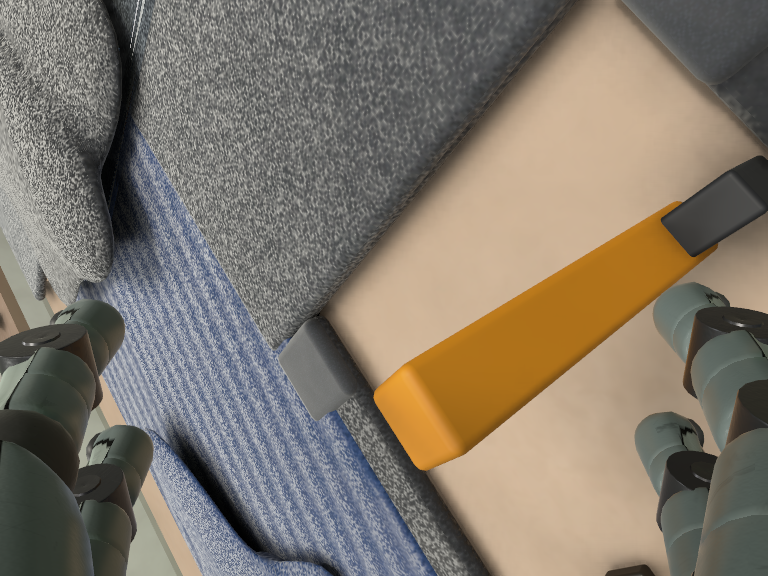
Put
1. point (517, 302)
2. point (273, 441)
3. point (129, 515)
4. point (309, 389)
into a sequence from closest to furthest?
point (129, 515) → point (517, 302) → point (309, 389) → point (273, 441)

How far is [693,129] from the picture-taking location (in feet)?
0.974

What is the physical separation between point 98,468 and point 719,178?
25.7 centimetres

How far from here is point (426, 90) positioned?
1.223 ft

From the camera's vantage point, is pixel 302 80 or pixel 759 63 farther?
pixel 302 80

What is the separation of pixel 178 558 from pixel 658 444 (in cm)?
140.6

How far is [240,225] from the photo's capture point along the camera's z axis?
1.943ft

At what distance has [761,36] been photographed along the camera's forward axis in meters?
0.242

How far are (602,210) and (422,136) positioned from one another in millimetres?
141

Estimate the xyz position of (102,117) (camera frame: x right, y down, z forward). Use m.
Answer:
(-0.380, -0.230, 0.683)

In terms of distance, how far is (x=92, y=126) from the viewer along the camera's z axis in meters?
0.702

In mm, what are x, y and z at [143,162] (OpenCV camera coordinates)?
(-347, -181, 730)

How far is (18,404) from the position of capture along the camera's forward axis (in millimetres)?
79

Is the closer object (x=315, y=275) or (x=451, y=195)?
(x=451, y=195)

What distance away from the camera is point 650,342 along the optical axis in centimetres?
34.5

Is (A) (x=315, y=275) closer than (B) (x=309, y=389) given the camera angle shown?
Yes

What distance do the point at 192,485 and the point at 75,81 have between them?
630 millimetres

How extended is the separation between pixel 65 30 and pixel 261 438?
0.614m

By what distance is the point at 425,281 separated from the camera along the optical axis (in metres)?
0.468

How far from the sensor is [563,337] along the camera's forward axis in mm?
183

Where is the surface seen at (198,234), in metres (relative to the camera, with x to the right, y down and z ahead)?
(-0.247, -0.071, 0.676)

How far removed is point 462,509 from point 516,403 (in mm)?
402

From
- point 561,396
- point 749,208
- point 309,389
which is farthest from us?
point 309,389
